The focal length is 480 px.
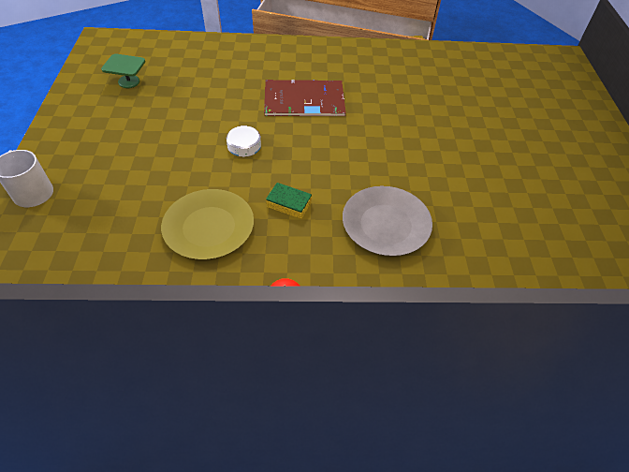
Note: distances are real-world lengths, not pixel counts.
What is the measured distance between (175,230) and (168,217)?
0.037 meters

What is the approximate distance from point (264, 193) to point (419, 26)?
1.798m

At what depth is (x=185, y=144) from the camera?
1238 millimetres

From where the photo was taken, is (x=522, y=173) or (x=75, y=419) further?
(x=522, y=173)

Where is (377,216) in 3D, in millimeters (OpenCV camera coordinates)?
(145, -44, 1102)

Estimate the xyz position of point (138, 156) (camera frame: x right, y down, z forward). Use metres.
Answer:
(-0.432, -0.195, 1.206)

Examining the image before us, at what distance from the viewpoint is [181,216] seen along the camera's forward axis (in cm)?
108.2

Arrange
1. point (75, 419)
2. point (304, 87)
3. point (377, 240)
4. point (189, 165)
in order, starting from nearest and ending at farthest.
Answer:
point (75, 419) < point (377, 240) < point (189, 165) < point (304, 87)

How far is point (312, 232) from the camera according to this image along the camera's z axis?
1074 millimetres

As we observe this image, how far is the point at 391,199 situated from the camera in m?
1.128

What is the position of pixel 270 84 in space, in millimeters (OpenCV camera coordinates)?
(-124, -433, 1389)

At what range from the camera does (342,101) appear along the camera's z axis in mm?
1351

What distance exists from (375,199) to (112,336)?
0.686 meters

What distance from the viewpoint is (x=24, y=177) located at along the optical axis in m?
1.039

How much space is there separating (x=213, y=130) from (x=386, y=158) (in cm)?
45.5

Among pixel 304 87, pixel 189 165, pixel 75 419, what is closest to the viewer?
pixel 75 419

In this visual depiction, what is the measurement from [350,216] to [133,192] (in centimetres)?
50.6

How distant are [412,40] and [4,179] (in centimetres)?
123.0

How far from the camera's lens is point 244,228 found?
1.061 m

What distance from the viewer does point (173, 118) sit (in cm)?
130.0

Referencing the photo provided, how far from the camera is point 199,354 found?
25.49 inches
